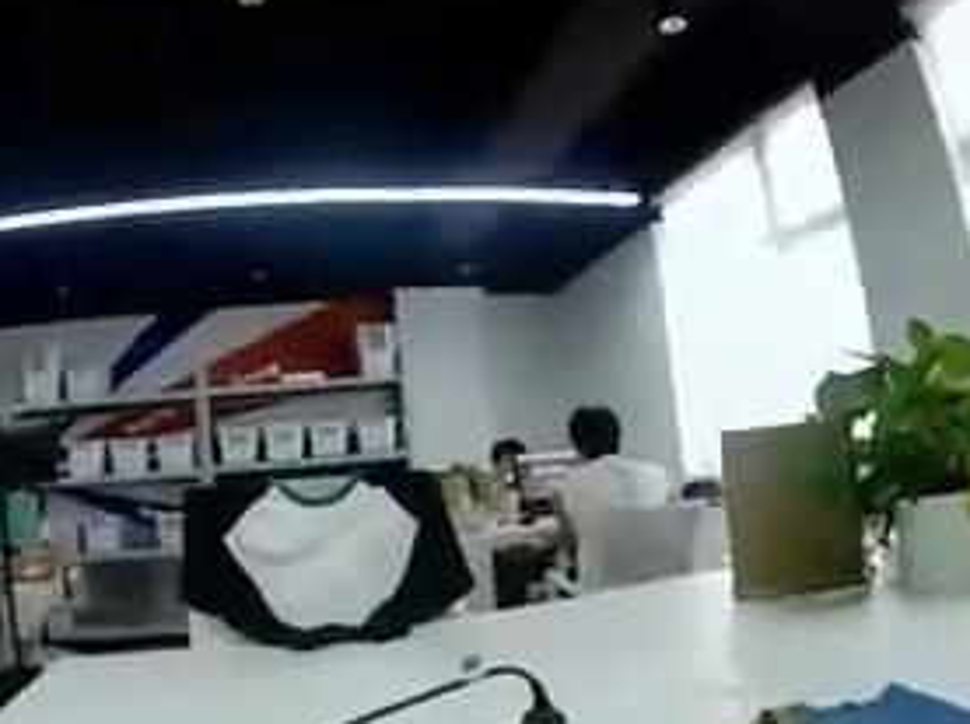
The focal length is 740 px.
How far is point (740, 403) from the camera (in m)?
3.910
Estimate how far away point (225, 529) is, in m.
1.166
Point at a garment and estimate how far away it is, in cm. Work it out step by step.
Position in the image: (358, 561)
Edge pixels: (182, 571), (462, 551)
Size in pixels = √((462 - 182)² + (571 - 551)²) = 281 px
Real size ≈ 46.7 cm
Distance = focal length × real size / size in pixels = 740 × 46.7 / 281 = 123.0 cm
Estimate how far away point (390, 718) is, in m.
0.648
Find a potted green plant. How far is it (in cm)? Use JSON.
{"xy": [950, 421], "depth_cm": 81.4}
